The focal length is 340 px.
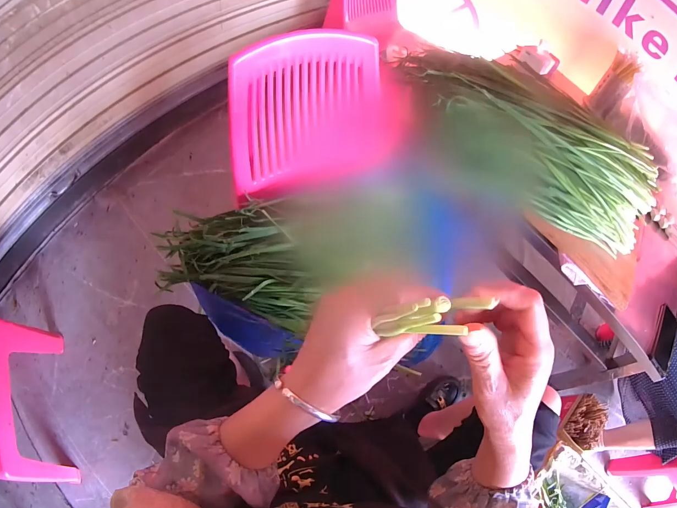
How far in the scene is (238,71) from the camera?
1.463 feet

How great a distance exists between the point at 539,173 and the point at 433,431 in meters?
0.569

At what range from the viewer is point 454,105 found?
1.716 feet

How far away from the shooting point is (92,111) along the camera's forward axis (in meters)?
0.755

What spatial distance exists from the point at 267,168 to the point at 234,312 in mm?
282

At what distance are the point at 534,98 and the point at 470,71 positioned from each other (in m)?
0.151

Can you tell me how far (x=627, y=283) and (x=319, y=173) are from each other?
2.098ft

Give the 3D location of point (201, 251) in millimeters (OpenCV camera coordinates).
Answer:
(-238, -4, 556)

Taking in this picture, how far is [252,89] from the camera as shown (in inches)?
19.30

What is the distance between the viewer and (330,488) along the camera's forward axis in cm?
38.2

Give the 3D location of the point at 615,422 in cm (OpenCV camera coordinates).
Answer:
(97.8, 60.0, 78.4)

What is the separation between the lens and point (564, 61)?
0.791 meters

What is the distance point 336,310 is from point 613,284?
545 mm

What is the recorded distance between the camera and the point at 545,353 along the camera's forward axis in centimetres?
18.6

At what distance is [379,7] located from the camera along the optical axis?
39.71 inches

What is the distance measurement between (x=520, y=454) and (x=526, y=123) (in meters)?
0.479

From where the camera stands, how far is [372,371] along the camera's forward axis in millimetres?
220

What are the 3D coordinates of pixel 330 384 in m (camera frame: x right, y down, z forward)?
(-0.006, 0.089, 0.219)
